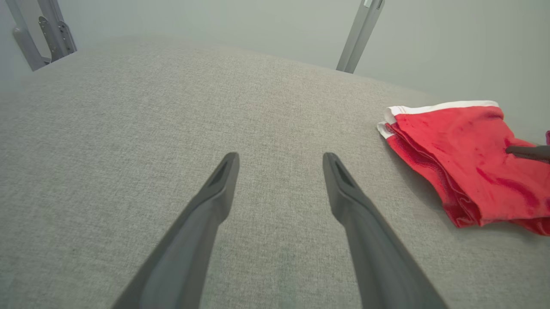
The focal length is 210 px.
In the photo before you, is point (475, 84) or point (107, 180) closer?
point (107, 180)

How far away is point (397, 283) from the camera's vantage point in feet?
0.176

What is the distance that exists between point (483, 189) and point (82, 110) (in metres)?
0.393

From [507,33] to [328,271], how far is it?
3.122 ft

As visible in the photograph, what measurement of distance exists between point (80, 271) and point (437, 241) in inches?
10.46

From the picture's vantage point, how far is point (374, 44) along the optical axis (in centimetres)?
68.7

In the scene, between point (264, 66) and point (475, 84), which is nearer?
point (264, 66)

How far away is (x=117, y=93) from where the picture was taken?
0.763 ft

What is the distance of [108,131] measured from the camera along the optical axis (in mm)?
192

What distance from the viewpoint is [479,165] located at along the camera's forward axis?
20.2cm

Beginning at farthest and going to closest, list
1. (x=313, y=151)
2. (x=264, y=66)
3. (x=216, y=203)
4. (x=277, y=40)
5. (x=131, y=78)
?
(x=277, y=40), (x=264, y=66), (x=131, y=78), (x=313, y=151), (x=216, y=203)

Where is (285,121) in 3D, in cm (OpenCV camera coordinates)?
(1.2, -3.0, 24.7)

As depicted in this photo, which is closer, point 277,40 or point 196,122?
point 196,122

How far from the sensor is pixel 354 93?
340 mm

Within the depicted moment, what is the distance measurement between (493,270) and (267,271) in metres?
0.195

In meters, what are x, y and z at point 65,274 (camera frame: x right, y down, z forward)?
(-0.129, 0.078, 0.118)

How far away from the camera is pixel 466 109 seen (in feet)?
0.782

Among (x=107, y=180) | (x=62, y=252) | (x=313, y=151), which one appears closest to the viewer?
(x=62, y=252)

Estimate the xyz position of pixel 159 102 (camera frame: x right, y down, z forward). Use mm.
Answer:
(-131, -50, 232)

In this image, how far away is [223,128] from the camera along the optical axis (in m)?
0.219

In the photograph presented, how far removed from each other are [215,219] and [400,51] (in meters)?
0.830

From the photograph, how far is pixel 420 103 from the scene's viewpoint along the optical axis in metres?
0.371

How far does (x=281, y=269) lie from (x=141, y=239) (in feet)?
0.322
